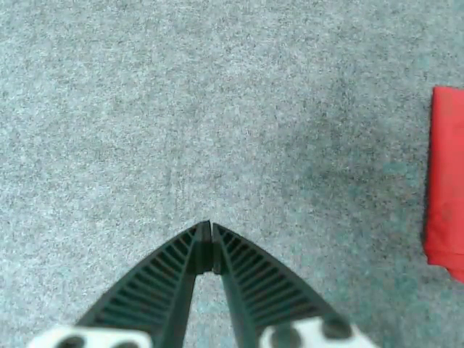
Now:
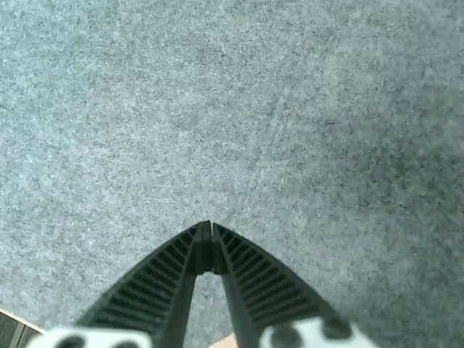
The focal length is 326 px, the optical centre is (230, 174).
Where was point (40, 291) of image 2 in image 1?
out of view
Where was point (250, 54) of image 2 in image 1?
[138, 142]
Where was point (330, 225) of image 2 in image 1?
hidden
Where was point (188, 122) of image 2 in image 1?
[101, 212]
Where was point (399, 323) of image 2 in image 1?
hidden
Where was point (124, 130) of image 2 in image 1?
[47, 237]
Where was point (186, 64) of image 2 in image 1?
[87, 164]
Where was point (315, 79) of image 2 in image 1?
[195, 145]
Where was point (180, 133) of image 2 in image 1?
[97, 223]
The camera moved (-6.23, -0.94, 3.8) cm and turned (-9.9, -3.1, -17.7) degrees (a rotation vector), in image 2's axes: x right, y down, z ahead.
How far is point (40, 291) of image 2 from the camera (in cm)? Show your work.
Match in image 1: out of view, so can't triangulate
Estimated depth ≈ 27.1 cm
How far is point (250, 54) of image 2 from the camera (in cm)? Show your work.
Match in image 1: (138, 142)
Lens distortion: small
Without the rotation = (138, 142) rotated by (9.9, 3.1, 17.7) degrees = (176, 60)
Shift in x = 176 − 250 = -74 px
Pixels from centre = 176 − 230 = -54 px
Depth = (focal length × move right − pixels from centre × move ahead) / shift = (326 × (-6.23) − (-54) × 3.8) / (-74) = (-2030.98 − (-205.2)) / (-74) = -1825.78 / (-74) = 24.7 cm
